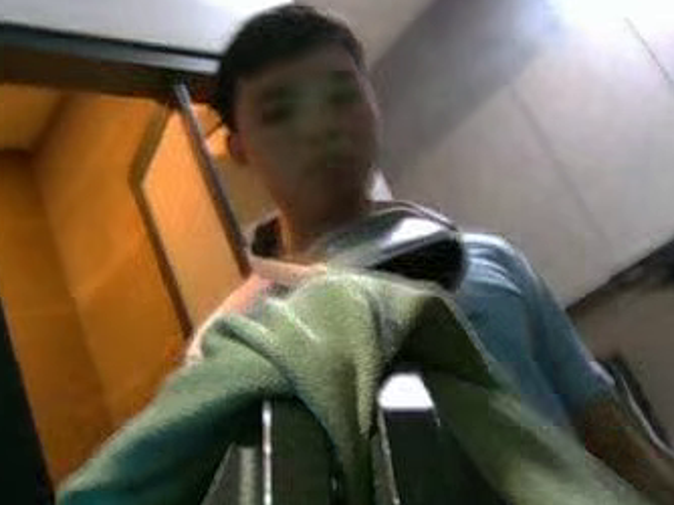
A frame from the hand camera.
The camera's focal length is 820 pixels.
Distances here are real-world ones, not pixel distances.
1. Could you work out the distance between pixel (x=307, y=314) and pixel (x=600, y=405)?
It comes to 879 millimeters.
2. distance from camera to pixel (x=354, y=150)?
It's roughly 924 millimeters from the lens.
3. Pixel (x=279, y=463) and pixel (x=307, y=314): how much farther off is the second one?
Just about 29 millimeters.
4. What's the distance to pixel (x=380, y=301) from the camera position?
Around 116 millimeters.
5. Pixel (x=279, y=463) and pixel (x=416, y=451): distance?
The distance is about 14 millimeters.
6. Estimate the distance between the camera and pixel (x=416, y=451).
Approximately 84 millimeters.
7. What's the distance from my viewpoint to pixel (x=317, y=320)?
Close to 110 millimeters.
